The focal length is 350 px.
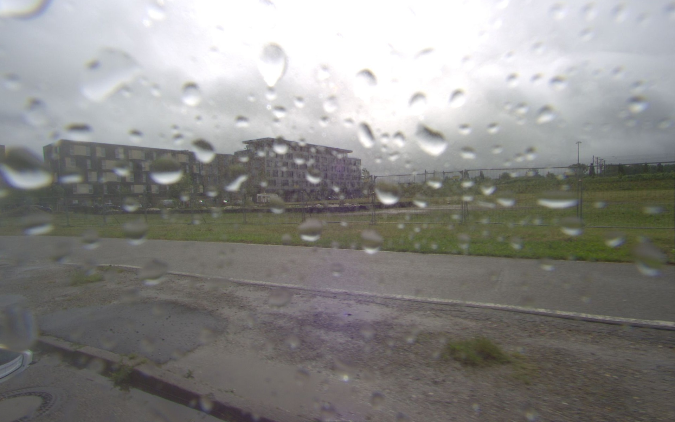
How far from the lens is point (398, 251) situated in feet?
25.7

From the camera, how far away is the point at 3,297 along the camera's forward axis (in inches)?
227

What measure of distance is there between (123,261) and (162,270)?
5.78 feet

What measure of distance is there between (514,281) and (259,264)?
185 inches

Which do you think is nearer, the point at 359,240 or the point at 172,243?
the point at 359,240

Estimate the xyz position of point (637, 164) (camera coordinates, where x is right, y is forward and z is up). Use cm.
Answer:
(878, 1012, 150)

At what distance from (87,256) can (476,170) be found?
12.4 m

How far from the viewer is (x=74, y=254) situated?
31.8 ft

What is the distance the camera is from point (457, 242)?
8418 millimetres

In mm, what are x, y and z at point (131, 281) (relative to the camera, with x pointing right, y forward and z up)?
(-3822, 6392, -1131)

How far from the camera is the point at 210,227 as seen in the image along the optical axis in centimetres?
1553

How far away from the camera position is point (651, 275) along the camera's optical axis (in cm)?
510

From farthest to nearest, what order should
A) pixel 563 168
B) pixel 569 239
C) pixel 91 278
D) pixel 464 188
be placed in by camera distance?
pixel 464 188 > pixel 563 168 > pixel 569 239 > pixel 91 278

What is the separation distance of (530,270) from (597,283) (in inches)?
37.5

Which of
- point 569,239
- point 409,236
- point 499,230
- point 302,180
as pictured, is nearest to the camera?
point 569,239

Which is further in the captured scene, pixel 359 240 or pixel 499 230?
pixel 499 230

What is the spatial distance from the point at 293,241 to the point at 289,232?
2080 mm

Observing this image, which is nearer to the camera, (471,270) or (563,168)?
(471,270)

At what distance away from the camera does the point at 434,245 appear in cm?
818

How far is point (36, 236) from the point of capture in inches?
565

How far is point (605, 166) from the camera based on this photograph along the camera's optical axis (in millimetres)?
10475

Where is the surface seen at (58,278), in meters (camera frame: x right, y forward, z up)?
(-5.64, 6.97, -1.18)

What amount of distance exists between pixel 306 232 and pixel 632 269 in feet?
28.1
